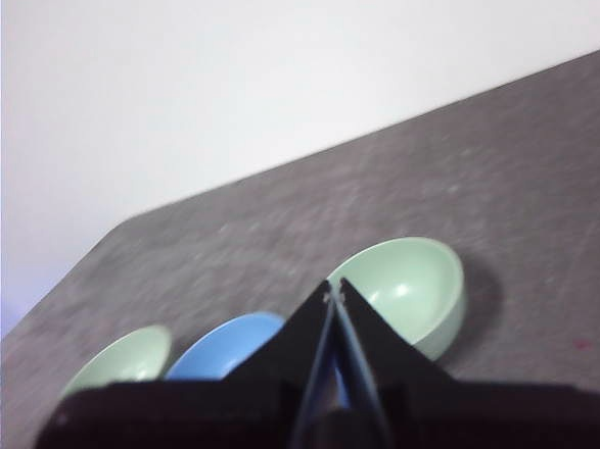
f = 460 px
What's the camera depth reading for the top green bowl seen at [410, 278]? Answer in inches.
16.8 in

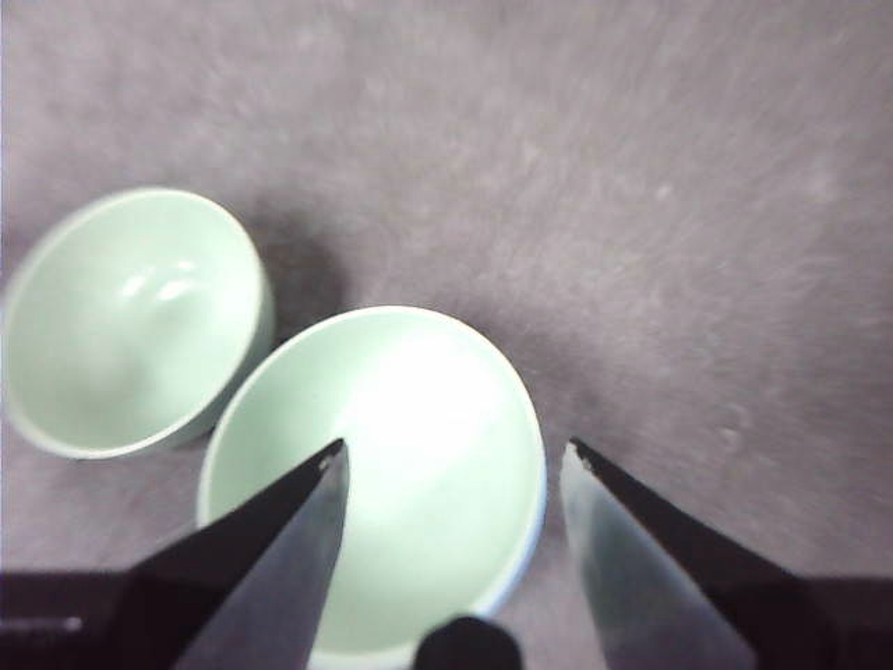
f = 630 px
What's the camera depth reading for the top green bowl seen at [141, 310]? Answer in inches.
13.7 in

